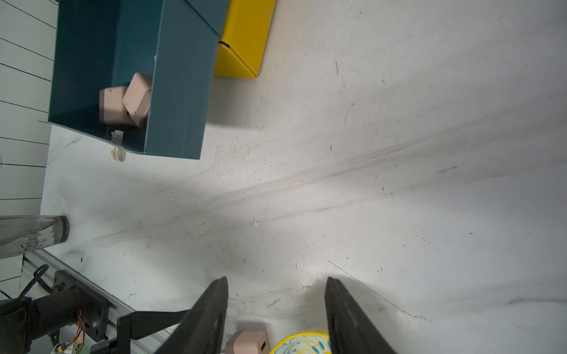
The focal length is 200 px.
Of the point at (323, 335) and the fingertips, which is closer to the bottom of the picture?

The point at (323, 335) is nearer the bottom of the picture than the fingertips.

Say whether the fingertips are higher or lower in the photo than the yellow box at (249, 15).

In the photo, the fingertips appear lower than the yellow box at (249, 15).

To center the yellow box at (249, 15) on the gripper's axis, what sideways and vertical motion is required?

Move 1.3 in to the left and 5.5 in up.

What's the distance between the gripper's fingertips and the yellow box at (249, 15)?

Around 10.1 in to the yellow box.

